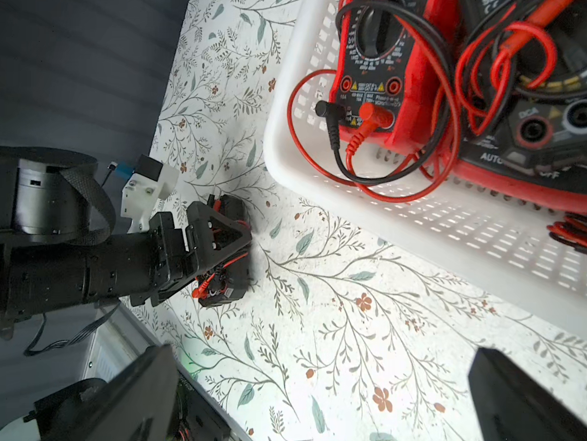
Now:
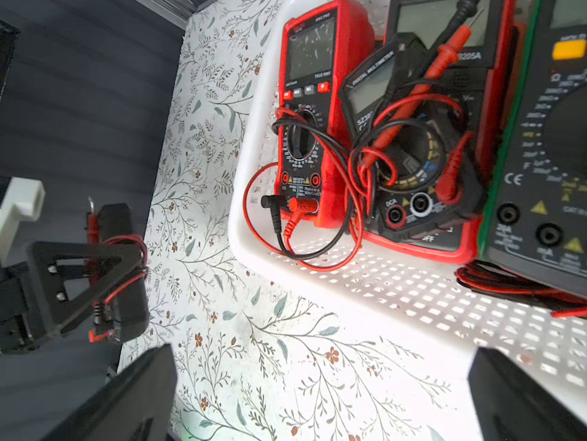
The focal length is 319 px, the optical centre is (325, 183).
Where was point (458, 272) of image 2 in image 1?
[556, 226]
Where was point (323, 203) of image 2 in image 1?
[402, 116]
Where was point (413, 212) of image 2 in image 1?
[568, 127]
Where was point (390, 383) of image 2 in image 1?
[432, 340]
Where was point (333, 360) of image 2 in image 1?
[363, 307]
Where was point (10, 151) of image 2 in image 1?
out of view
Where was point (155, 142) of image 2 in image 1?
[166, 50]
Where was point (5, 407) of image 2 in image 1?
out of view
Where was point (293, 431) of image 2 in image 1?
[308, 374]
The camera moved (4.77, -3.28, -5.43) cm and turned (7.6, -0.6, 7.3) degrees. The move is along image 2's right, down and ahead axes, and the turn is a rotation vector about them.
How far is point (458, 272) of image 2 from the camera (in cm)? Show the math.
Same point in image 1: (556, 226)
Lens distortion: small, but non-square pixels can throw off triangulation
Estimated depth ≈ 24.9 cm
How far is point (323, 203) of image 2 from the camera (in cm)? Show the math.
Same point in image 1: (402, 116)
Lens distortion: small
Without the rotation = (402, 116) rotated by (-7.6, 0.6, -7.3) degrees = (398, 150)
Parallax in x = 398 - 323 = 75 px
Pixels from centre = 398 - 325 = 73 px
Depth = (focal length × move right - pixels from centre × move ahead) / parallax = (319 × 4.77 - 73 × (-5.43)) / 75 = (1521.63 - (-396.39)) / 75 = 1918.02 / 75 = 25.6 cm
